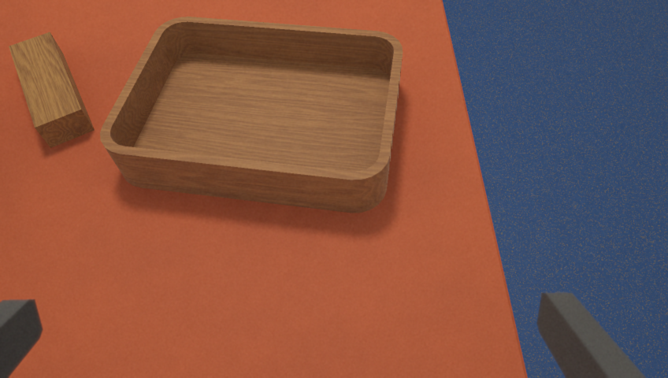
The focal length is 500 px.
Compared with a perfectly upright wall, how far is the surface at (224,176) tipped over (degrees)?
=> 0 degrees
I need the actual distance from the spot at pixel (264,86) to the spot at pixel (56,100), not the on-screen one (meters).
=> 0.147 m
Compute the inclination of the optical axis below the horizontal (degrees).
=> 55 degrees
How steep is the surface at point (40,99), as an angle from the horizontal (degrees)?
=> 0 degrees
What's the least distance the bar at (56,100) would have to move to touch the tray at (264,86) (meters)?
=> 0.033 m
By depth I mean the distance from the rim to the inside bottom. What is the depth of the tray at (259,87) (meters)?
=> 0.030 m
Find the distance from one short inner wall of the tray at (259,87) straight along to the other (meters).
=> 0.172 m
